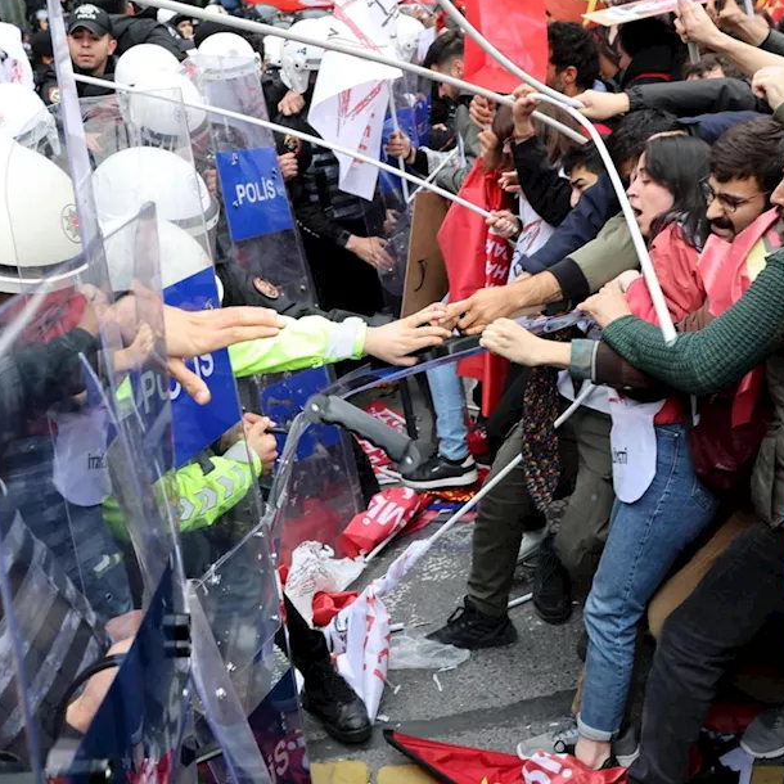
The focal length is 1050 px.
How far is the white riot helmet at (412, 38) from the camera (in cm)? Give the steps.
Edges: (412, 16), (404, 60)
Real size: about 32.7 cm
Apparent size = sqrt((412 - 404)^2 + (60 - 16)^2) = 45 px
Distance from the camera = focal length * real size / apparent size = 1050 * 32.7 / 45 = 763.0 cm
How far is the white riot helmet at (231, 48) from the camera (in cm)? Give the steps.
Edges: (196, 49), (259, 55)
Real size: about 40.9 cm
Apparent size = sqrt((259 - 196)^2 + (55 - 49)^2) = 63 px
Distance from the camera = focal length * real size / apparent size = 1050 * 40.9 / 63 = 681.7 cm
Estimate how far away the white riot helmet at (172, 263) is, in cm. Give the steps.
Edges: (105, 250), (213, 262)
Real size: about 16.2 cm
Apparent size = sqrt((213 - 105)^2 + (262 - 250)^2) = 109 px
Distance from the camera = focal length * real size / apparent size = 1050 * 16.2 / 109 = 156.1 cm
